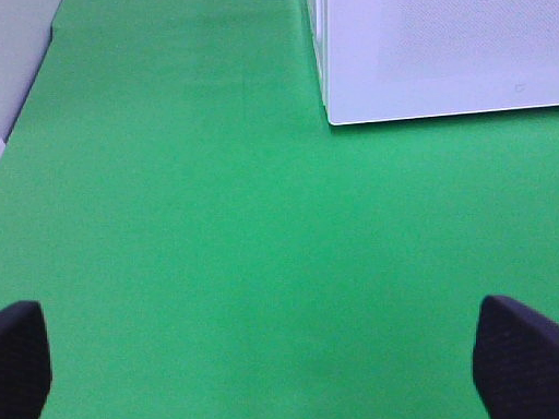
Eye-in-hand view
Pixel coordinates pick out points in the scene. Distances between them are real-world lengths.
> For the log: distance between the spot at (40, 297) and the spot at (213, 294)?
144 mm
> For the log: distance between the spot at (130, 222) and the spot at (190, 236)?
61 mm
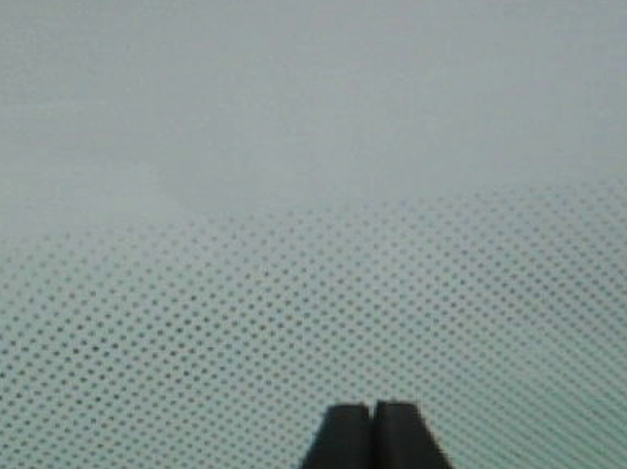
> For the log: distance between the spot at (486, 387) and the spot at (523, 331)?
27 mm
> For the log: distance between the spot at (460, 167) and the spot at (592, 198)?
55 mm
